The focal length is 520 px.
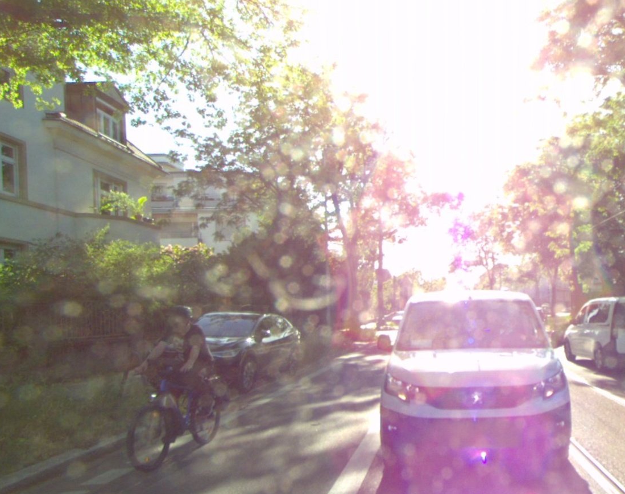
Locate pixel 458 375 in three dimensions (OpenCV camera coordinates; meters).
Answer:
(1.31, 1.14, 4.43)

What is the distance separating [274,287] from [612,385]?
2062 cm

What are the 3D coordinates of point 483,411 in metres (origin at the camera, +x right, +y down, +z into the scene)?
(1.35, 1.30, 3.84)

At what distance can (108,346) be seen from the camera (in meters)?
14.3

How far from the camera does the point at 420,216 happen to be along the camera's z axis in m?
38.3

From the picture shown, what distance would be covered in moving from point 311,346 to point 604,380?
9.13 m

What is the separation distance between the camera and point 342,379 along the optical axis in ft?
43.0

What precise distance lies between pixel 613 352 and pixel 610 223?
104 ft

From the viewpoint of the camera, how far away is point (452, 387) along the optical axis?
13.7ft

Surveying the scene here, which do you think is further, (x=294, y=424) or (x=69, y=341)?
(x=69, y=341)

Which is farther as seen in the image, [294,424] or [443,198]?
[443,198]

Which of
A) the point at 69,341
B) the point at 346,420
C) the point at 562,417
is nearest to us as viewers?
the point at 562,417

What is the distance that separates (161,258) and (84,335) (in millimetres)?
7642

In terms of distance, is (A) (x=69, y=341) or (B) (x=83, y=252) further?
(B) (x=83, y=252)

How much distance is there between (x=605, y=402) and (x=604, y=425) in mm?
1862

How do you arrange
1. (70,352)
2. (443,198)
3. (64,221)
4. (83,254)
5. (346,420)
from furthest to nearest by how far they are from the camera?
(443,198) → (64,221) → (83,254) → (70,352) → (346,420)

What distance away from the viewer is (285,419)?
8636 millimetres

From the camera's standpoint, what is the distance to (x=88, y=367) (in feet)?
44.9

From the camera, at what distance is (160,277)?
21.0m

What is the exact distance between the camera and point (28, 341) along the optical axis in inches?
480

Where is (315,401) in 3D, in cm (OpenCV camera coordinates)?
(13, 296, 1009)

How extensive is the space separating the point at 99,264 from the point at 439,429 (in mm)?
17736

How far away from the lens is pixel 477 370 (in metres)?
4.46
